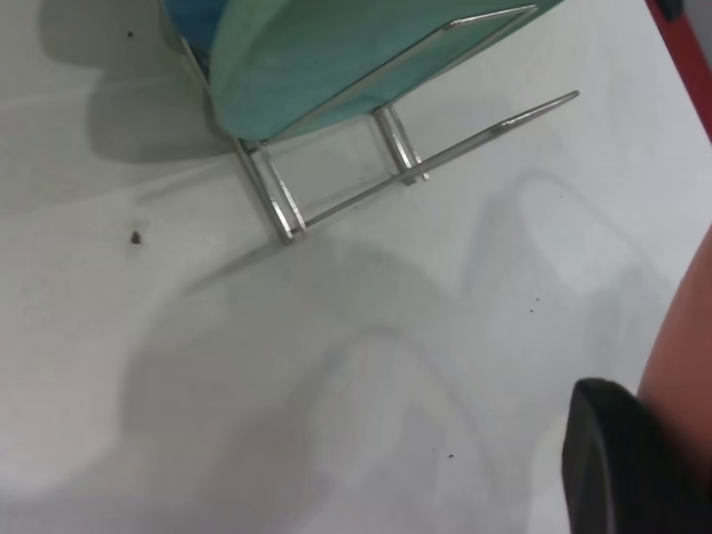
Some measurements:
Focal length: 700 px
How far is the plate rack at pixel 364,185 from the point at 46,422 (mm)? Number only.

162

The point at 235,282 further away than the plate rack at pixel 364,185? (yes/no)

no

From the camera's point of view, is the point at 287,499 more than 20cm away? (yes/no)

yes

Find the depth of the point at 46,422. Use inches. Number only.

8.2

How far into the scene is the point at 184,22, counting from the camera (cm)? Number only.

22.0

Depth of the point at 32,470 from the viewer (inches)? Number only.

8.0

